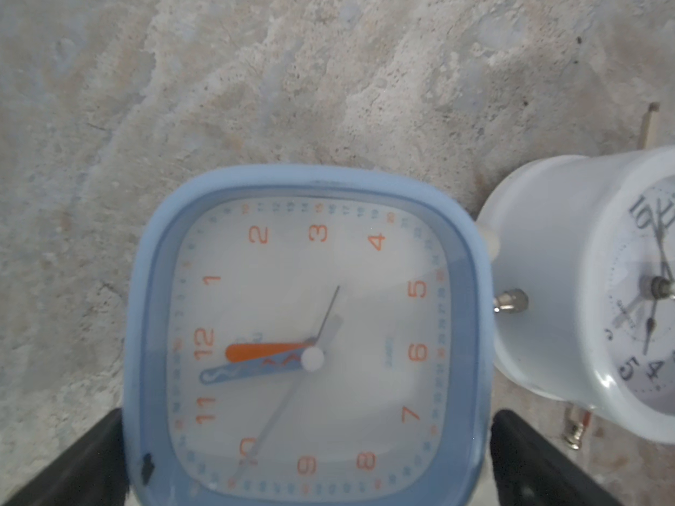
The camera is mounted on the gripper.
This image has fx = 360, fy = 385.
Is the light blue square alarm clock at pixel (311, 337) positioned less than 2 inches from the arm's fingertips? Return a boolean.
true
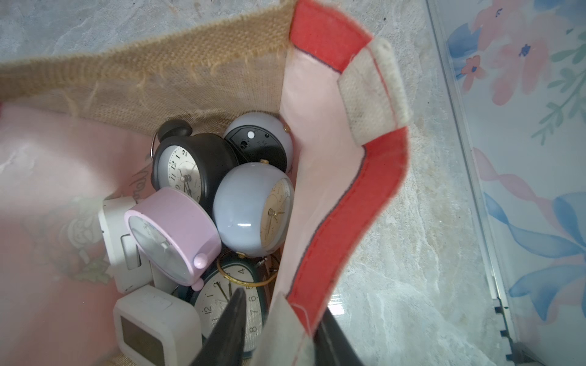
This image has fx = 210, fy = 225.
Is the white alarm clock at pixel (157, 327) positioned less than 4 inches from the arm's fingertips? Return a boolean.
false
